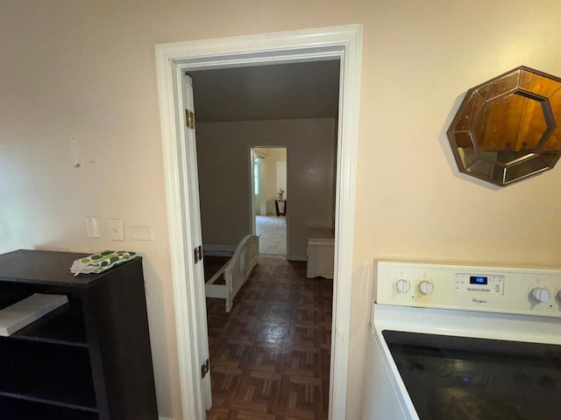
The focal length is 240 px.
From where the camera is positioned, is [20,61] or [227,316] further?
[227,316]

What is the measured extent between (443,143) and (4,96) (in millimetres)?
2105

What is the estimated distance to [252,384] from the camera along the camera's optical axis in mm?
1707

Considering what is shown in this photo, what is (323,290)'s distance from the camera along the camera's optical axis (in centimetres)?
308

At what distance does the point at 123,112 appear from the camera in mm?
1147

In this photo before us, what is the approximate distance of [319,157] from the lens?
3996mm

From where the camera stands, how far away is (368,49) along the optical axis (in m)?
0.94

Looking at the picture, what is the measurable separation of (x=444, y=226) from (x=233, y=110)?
10.2 feet

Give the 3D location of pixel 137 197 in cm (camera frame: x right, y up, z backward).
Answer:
(-72, 6, -121)

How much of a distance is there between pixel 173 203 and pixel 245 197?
3.32m

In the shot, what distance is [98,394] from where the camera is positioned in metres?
1.05

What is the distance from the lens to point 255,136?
4.21m

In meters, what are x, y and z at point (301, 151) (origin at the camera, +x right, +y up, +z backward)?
(0.36, 0.98, -4.02)

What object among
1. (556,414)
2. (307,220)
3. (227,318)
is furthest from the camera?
(307,220)

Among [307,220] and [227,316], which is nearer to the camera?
[227,316]

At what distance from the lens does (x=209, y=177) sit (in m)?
4.54

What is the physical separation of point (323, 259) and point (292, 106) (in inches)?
83.9

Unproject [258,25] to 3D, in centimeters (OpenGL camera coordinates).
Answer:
(-9, 76, -98)

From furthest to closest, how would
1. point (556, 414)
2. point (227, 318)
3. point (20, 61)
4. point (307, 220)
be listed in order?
1. point (307, 220)
2. point (227, 318)
3. point (20, 61)
4. point (556, 414)

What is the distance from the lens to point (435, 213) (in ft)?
3.33

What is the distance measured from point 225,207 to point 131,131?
3462mm

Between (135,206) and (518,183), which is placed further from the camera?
(135,206)

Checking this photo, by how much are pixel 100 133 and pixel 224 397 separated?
1773mm
